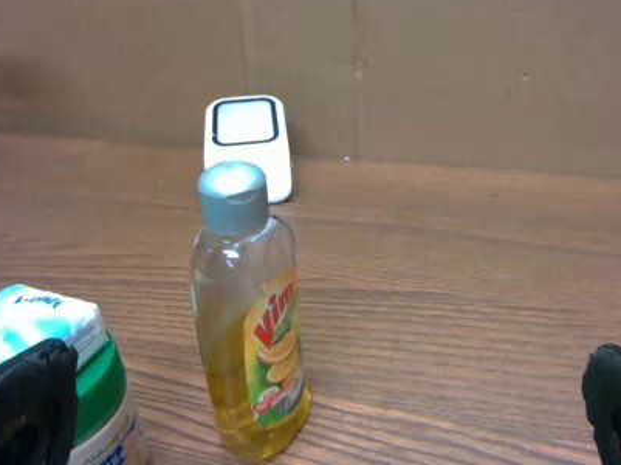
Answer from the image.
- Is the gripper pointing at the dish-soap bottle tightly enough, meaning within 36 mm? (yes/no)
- No.
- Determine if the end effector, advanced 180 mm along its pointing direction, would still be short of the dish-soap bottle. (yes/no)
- No.
